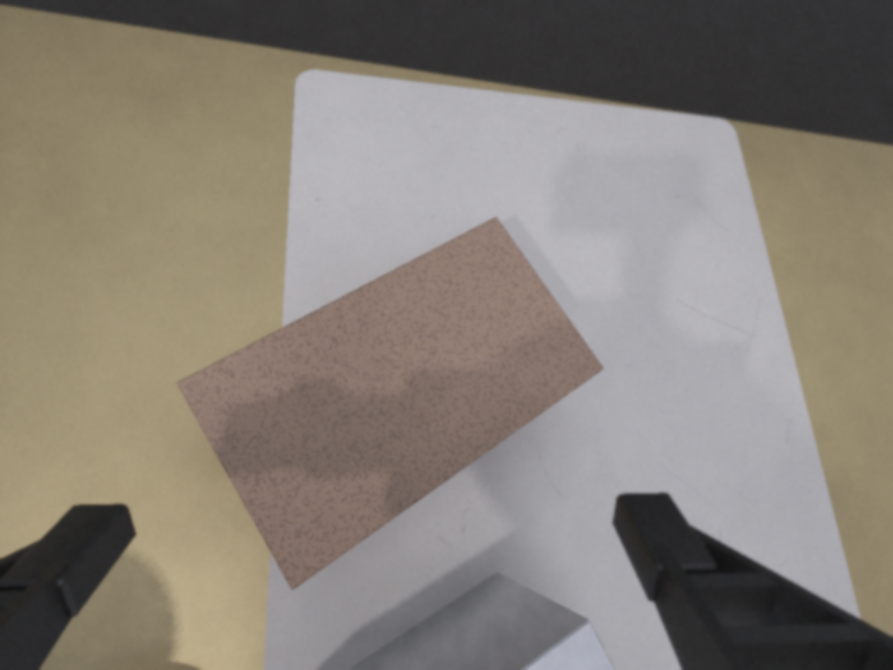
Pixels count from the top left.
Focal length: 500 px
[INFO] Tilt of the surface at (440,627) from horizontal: 90 deg
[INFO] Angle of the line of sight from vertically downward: 21 deg
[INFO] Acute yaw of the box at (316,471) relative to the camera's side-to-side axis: 34 deg
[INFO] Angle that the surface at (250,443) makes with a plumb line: 90 deg
